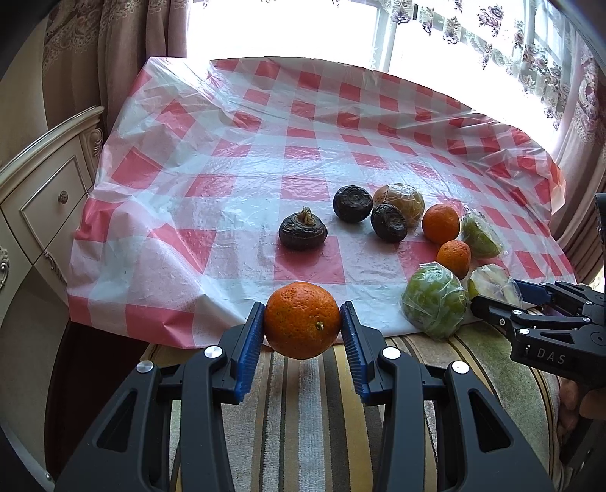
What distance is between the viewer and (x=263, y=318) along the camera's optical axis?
0.360ft

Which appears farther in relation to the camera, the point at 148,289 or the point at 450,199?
the point at 450,199

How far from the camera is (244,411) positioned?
105 millimetres

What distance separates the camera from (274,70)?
1.524ft

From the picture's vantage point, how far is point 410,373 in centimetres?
6.2

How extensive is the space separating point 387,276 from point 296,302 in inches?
4.43

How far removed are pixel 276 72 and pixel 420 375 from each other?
2.145ft

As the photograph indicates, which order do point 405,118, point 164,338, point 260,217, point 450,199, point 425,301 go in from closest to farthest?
point 164,338, point 425,301, point 260,217, point 450,199, point 405,118

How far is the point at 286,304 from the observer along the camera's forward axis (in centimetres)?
10.8

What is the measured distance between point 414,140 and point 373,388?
2.132 ft

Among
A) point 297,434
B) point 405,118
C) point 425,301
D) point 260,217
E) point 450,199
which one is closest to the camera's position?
point 297,434

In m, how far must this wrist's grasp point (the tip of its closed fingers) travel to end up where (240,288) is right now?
0.06

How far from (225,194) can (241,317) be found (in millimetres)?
161

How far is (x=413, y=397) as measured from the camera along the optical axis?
2.05 inches

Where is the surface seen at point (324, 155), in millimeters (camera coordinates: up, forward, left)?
(155, 355, -32)

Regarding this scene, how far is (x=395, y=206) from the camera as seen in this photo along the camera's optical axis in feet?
0.77

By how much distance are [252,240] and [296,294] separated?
0.11 metres

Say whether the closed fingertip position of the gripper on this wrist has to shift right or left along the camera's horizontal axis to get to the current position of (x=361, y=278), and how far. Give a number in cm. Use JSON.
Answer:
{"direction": "right", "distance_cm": 4.7}

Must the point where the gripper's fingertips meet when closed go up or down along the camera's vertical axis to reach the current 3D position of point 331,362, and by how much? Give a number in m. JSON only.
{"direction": "down", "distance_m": 0.036}

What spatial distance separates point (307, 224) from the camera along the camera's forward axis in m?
0.20

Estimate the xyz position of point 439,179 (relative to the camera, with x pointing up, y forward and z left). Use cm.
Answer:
(13.2, 36.2, -24.8)

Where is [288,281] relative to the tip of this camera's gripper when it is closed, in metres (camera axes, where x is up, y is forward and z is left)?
(0.011, 0.048, 0.012)

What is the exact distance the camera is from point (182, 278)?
5.46 inches

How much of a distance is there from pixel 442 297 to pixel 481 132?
65.1 centimetres

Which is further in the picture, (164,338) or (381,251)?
(381,251)

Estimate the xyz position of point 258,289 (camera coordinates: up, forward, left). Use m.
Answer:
(-0.028, 0.170, 0.034)

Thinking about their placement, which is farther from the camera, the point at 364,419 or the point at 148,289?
the point at 148,289
